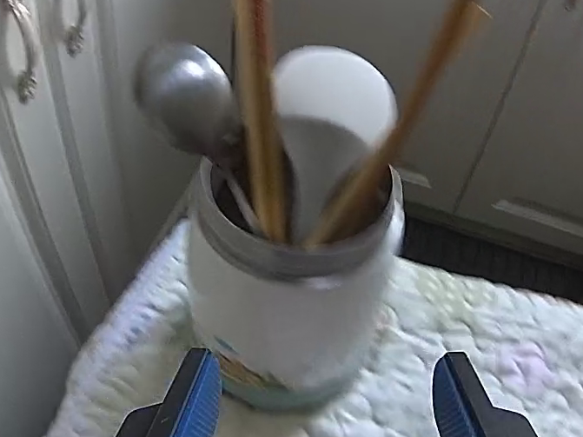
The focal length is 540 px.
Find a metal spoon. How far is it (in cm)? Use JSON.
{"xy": [183, 95], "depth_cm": 20.6}
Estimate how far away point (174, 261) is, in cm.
33.1
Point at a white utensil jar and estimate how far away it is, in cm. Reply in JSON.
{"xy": [289, 319], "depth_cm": 21.6}
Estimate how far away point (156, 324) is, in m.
0.299
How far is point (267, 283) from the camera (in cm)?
20.1
